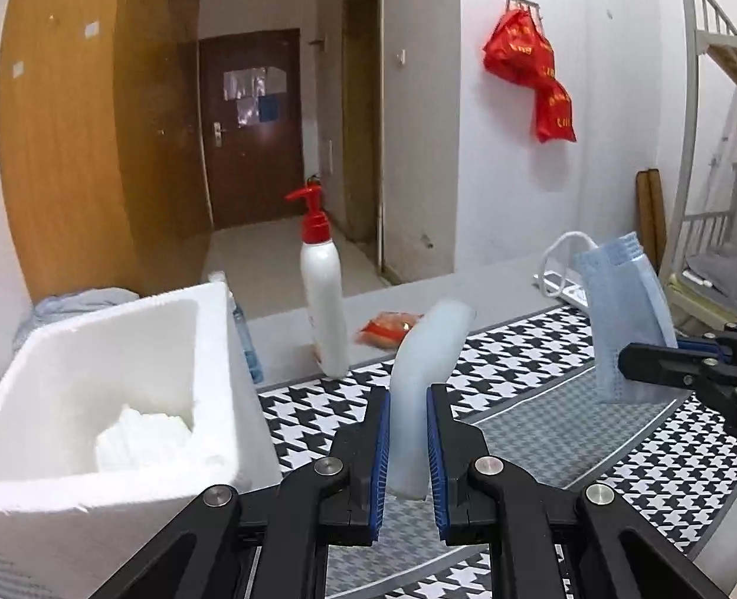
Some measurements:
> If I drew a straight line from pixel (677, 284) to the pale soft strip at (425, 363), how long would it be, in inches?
It's about 63.0 inches.
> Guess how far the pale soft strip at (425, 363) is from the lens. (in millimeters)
Its depth is about 134 millimeters.
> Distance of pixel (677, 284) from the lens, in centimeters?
Estimated at 111.3 centimeters.
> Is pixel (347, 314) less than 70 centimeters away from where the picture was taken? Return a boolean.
True
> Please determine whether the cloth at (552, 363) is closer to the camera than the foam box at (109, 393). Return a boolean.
False
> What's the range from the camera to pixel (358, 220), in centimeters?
It's about 294.1 centimeters away.
